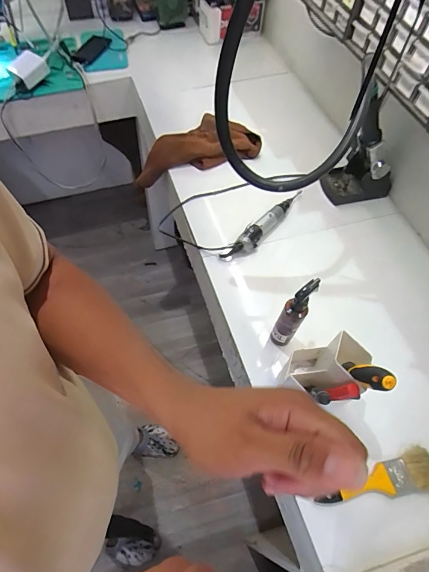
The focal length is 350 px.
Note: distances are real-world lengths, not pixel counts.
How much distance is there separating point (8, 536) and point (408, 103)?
773mm

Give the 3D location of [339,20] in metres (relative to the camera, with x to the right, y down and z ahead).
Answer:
(0.220, -0.464, 0.727)

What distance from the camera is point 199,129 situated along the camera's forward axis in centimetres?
94.6

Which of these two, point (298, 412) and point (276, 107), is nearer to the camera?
point (298, 412)

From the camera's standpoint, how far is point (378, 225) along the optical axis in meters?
0.808

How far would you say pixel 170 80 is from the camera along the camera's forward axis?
1122 mm

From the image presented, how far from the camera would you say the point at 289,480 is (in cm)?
18.3

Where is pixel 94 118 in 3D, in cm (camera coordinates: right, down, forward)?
(-37.0, -48.8, 110.7)

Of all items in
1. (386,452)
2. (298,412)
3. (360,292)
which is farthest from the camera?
(360,292)

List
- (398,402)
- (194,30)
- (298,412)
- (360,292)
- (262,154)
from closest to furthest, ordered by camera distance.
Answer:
(298,412)
(398,402)
(360,292)
(262,154)
(194,30)

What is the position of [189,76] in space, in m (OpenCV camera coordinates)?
(-0.084, -0.597, 1.122)

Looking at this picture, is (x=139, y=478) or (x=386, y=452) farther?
(x=139, y=478)

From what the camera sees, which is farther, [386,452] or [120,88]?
[120,88]

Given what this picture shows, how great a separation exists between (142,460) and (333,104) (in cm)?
125.4

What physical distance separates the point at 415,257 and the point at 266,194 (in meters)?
0.335

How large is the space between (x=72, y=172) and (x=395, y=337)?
1143mm

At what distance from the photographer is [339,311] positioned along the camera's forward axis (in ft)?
2.281

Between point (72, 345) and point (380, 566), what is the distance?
1.675 ft

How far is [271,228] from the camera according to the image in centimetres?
78.7

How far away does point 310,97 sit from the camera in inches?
42.34

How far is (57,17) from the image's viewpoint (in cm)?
115.0

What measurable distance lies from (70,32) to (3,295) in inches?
49.64

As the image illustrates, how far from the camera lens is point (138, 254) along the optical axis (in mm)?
1724
